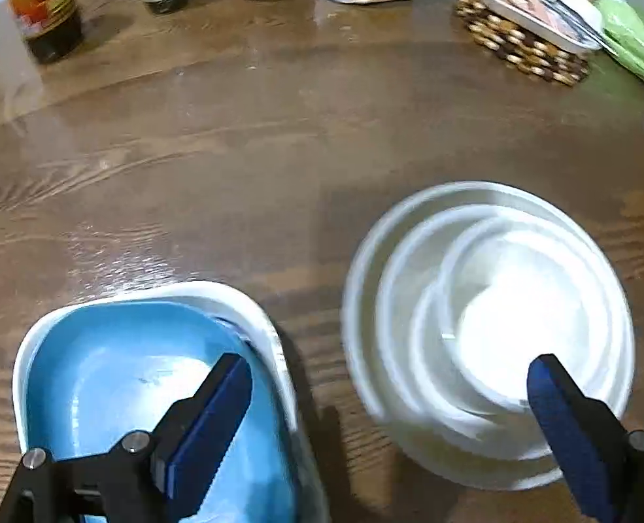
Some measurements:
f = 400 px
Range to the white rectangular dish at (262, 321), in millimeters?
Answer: 178 millimeters, roughly.
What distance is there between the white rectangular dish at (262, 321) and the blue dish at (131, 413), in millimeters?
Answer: Close to 84 millimeters.
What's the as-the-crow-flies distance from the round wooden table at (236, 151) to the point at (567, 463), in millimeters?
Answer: 243 millimeters or so.
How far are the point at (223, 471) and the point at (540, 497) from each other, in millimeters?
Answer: The distance is about 167 millimeters.
